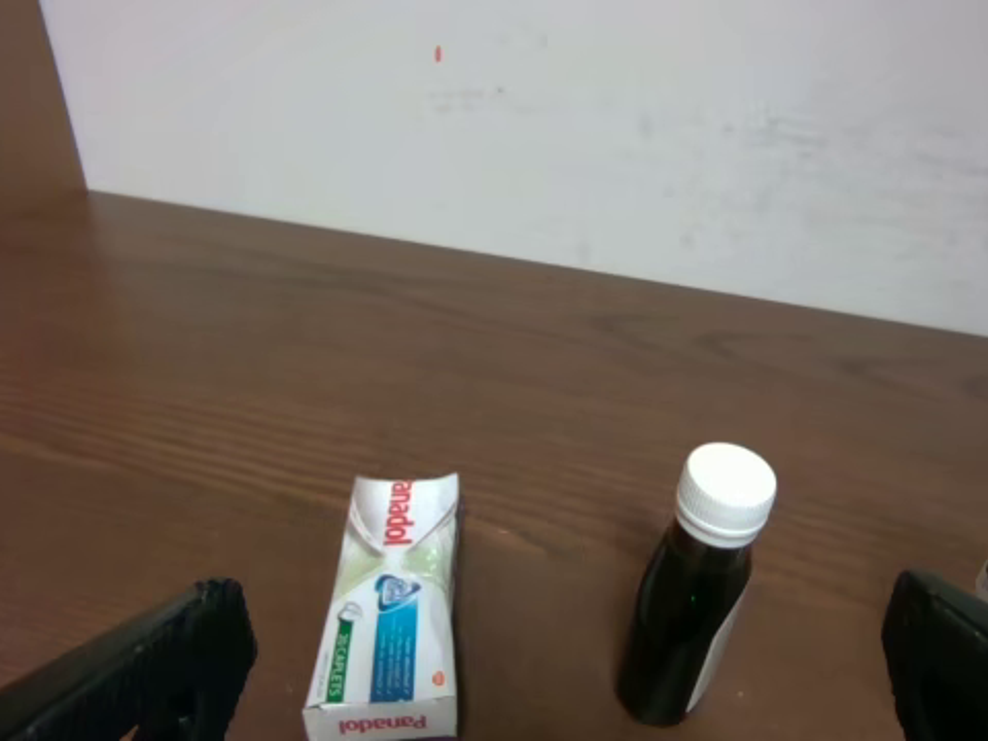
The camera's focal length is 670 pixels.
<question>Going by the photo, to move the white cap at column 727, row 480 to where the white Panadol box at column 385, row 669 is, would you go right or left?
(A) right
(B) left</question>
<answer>(B)</answer>
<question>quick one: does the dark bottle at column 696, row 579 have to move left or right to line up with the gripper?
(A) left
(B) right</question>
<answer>(A)</answer>
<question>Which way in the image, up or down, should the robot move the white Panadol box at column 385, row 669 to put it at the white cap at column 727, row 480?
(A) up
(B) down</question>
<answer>(A)</answer>
